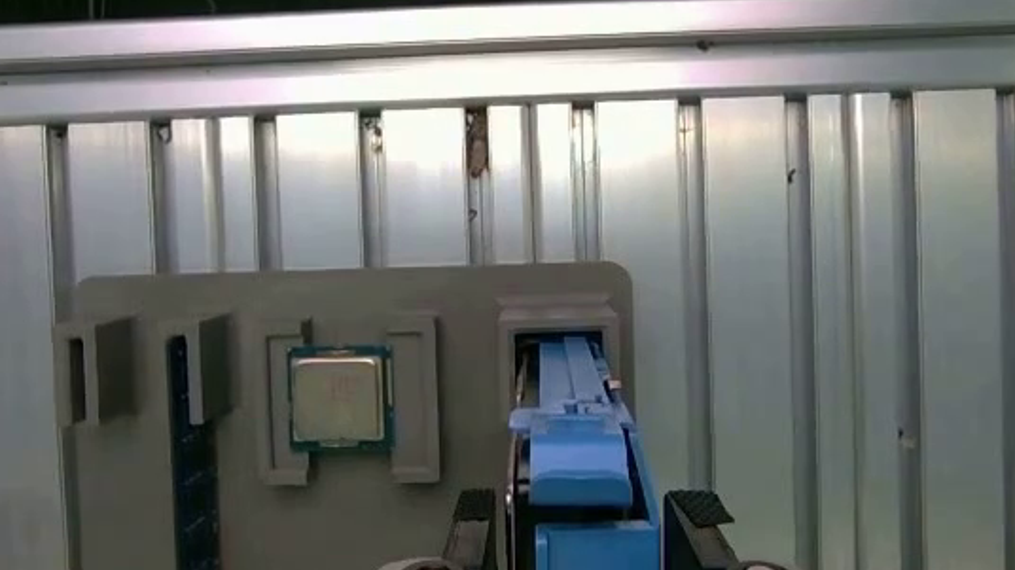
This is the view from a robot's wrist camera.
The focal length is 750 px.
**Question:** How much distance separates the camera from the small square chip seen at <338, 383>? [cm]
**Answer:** Looks like 26.1 centimeters.

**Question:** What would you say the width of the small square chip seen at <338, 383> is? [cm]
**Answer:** The small square chip seen at <338, 383>: about 3.5 centimeters.

